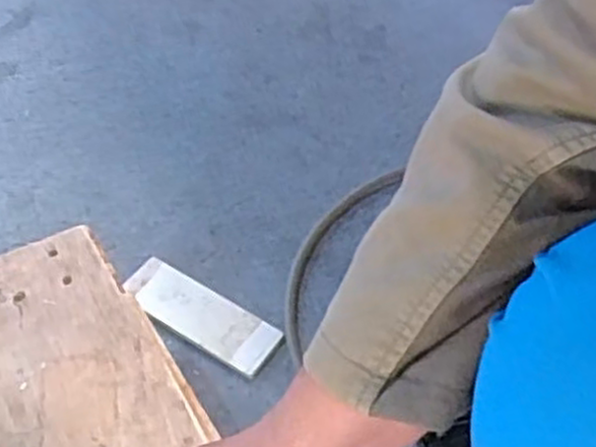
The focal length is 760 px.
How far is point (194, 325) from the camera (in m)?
0.806
